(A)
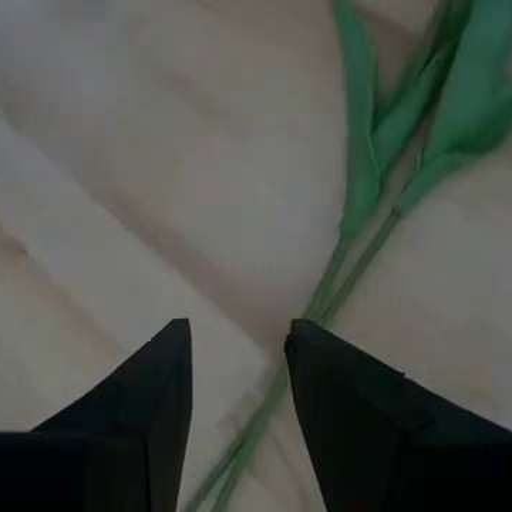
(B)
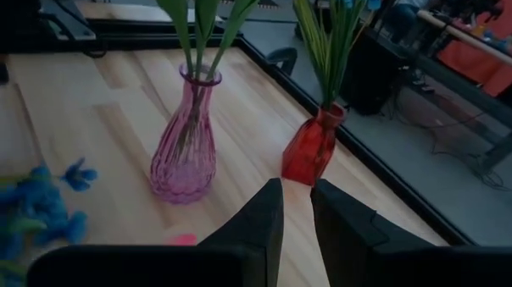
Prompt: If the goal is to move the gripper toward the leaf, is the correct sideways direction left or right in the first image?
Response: right

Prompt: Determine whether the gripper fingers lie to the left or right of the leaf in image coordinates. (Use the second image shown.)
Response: right

